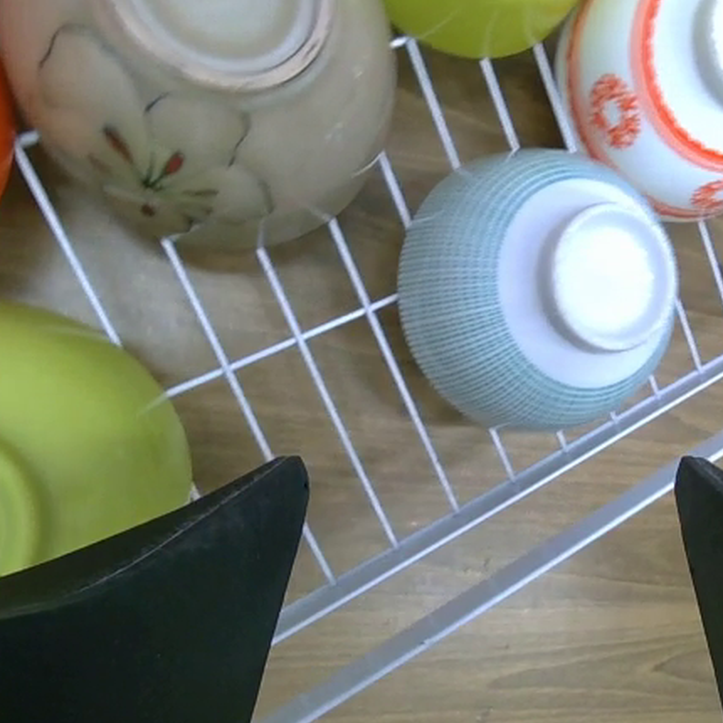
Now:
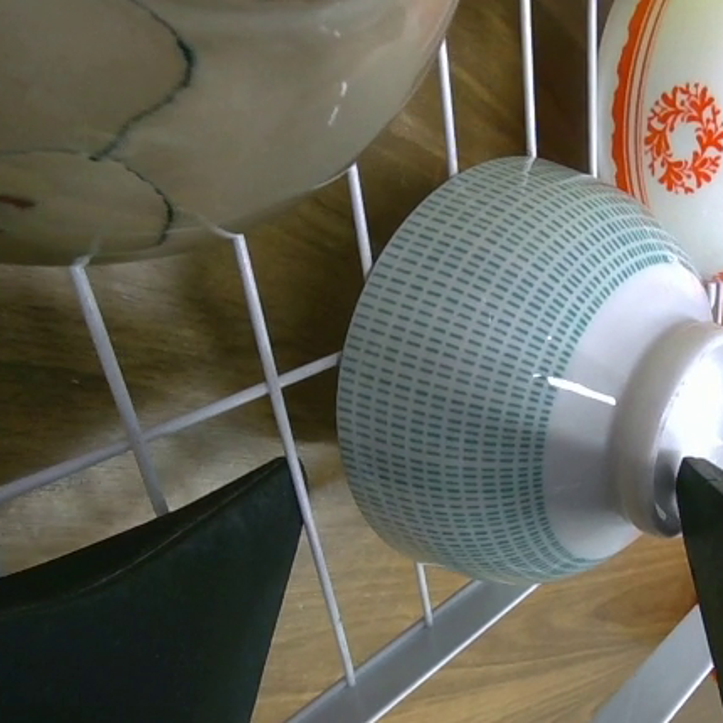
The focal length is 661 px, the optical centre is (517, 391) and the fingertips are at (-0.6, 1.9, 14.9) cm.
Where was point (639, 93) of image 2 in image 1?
[581, 95]
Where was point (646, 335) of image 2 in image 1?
[548, 222]
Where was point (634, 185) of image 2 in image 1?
[599, 153]
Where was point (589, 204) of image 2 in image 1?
[519, 164]
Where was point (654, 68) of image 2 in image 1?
[583, 76]
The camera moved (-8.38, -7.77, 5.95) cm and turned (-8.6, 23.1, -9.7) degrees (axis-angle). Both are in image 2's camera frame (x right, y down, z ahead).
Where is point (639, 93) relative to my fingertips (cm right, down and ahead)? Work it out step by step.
Match in image 1: (581, 95)
Lens distortion: small
Corrected for the turn = (581, 95) rotated by (8.6, -23.1, 9.7) degrees = (368, -52)
Parallax in x = 368 - 639 = -271 px
Pixels from centre = 368 - 517 = -149 px
Depth = (focal length × move right - pixels from centre × move ahead) / parallax = (661 × (-8.38) - (-149) × 5.95) / (-271) = (-5539.18 - (-886.55)) / (-271) = -4652.63 / (-271) = 17.2 cm
Right of the camera = (x - centre x) × depth / focal length = (639 - 517) × 17.2 / 661 = 3.2 cm
Down from the camera = (y - centre y) × depth / focal length = (93 - 391) × 17.2 / 661 = -7.8 cm
Offset = (right, down, depth) - fingertips = (3.2, -7.8, 17.2) - (-0.6, 1.9, 14.9) = (3.8, -9.7, 2.3) cm
Between the fingers? no
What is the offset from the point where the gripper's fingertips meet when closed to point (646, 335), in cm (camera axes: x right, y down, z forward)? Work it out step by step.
Match in image 1: (548, 222)
Lens distortion: small
Corrected for the turn = (548, 222) rotated by (8.6, -23.1, 9.7) degrees = (308, 81)
Parallax in x = 308 - 646 = -338 px
Pixels from centre = 308 - 517 = -209 px
Depth = (focal length × move right - pixels from centre × move ahead) / parallax = (661 × (-8.38) - (-209) × 5.95) / (-338) = (-5539.18 - (-1243.55)) / (-338) = -4295.63 / (-338) = 12.7 cm
Right of the camera = (x - centre x) × depth / focal length = (646 - 517) × 12.7 / 661 = 2.5 cm
Down from the camera = (y - centre y) × depth / focal length = (335 - 391) × 12.7 / 661 = -1.1 cm
Offset = (right, down, depth) - fingertips = (2.5, -1.1, 12.7) - (-0.6, 1.9, 14.9) = (3.1, -3.0, -2.2) cm
Between the fingers? no
